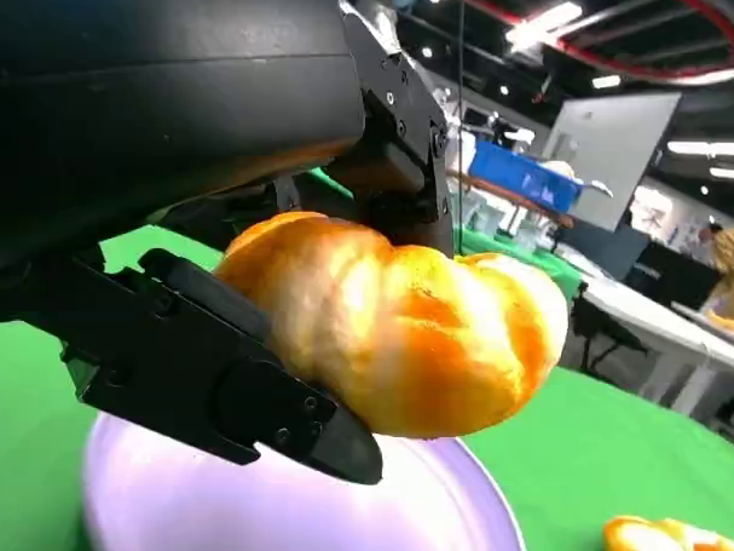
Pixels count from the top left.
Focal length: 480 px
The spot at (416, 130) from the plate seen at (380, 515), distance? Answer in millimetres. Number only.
189

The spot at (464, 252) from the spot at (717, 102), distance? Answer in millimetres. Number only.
5249

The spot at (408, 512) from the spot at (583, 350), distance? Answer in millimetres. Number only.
2952

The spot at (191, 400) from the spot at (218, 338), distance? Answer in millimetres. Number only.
12

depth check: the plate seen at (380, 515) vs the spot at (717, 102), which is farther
spot at (717, 102)

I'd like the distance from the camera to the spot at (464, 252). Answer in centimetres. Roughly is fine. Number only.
89

